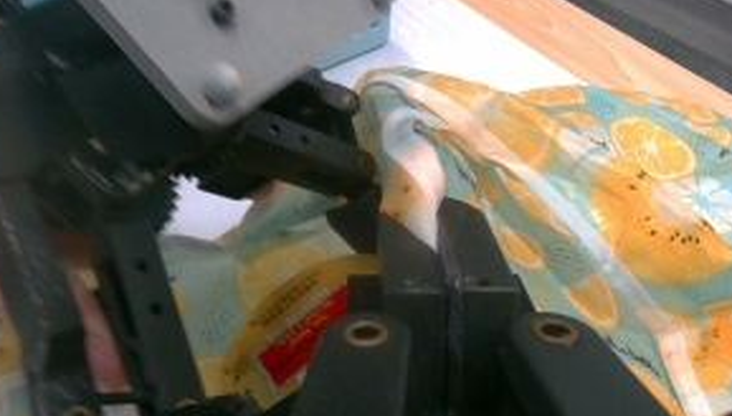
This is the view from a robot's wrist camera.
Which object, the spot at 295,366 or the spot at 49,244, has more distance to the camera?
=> the spot at 295,366
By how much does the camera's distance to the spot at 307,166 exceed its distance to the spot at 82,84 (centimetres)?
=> approx. 4.5 cm
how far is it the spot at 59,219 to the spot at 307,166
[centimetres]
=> approx. 6.6 cm
